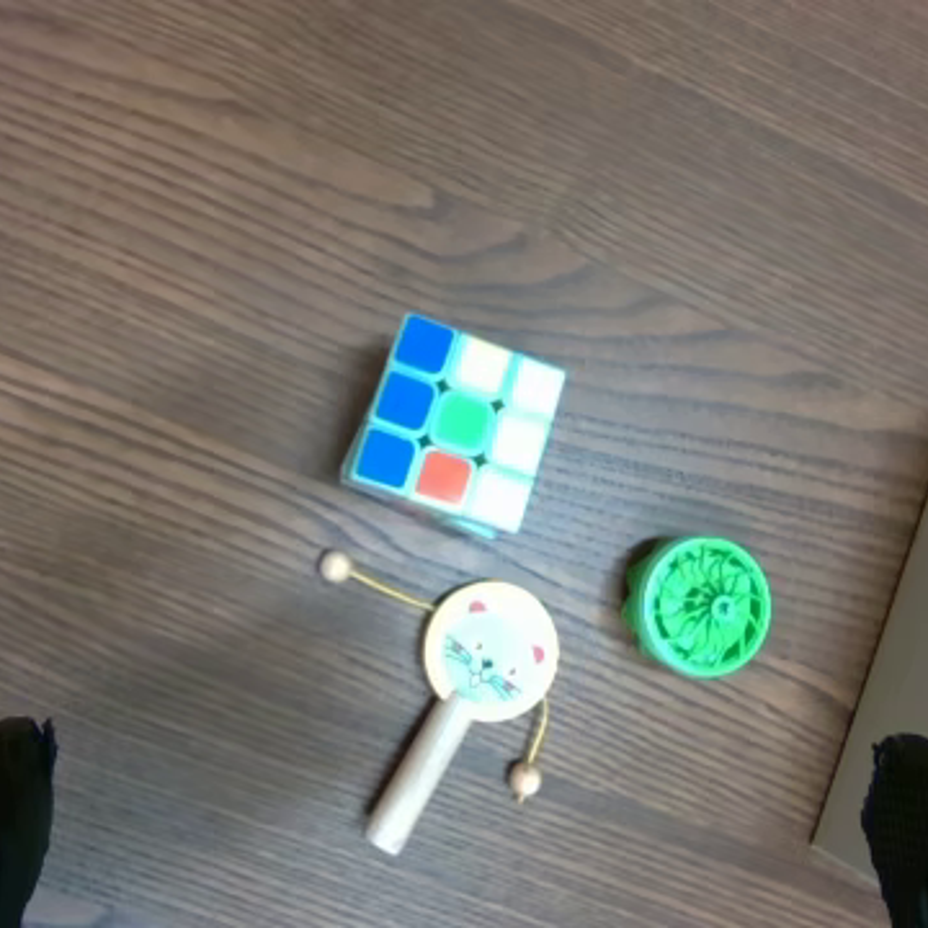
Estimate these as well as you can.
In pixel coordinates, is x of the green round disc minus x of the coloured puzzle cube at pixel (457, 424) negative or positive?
positive
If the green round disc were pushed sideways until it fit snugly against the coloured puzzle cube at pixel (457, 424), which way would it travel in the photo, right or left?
left
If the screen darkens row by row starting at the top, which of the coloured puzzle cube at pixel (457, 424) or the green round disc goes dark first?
the coloured puzzle cube
